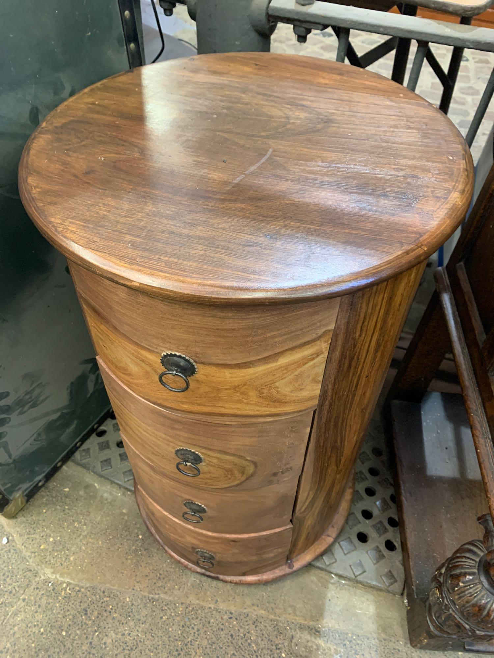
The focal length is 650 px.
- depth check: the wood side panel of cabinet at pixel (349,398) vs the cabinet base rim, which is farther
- the cabinet base rim
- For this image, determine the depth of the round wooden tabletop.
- approx. 77.8 centimetres
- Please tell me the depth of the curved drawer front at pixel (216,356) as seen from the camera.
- approx. 74.6 centimetres
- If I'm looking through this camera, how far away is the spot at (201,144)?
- approx. 82.9 centimetres
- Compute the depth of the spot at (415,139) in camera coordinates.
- approx. 82.9 centimetres
